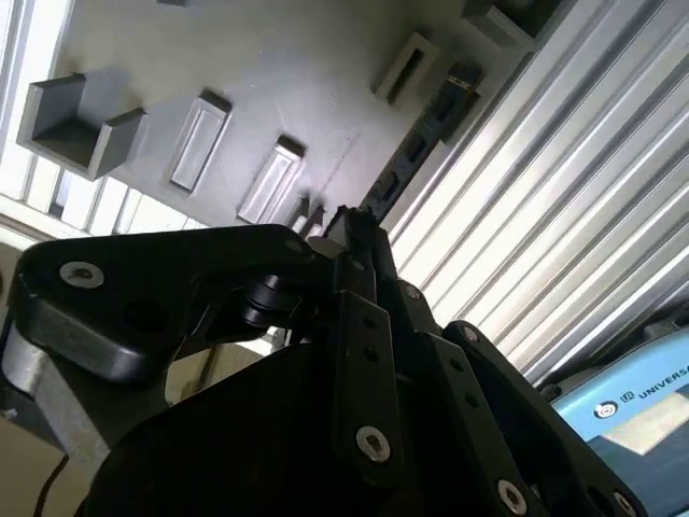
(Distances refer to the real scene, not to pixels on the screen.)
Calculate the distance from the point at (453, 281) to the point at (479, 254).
~26 millimetres

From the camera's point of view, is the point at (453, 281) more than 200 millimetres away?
yes

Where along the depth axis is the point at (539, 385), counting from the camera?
It's roughly 351 millimetres from the lens.

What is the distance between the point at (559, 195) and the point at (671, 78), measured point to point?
Estimated: 84 millimetres.

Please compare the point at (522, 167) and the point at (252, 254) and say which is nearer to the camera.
It's the point at (252, 254).

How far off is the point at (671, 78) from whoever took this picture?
Estimated at 236 millimetres.

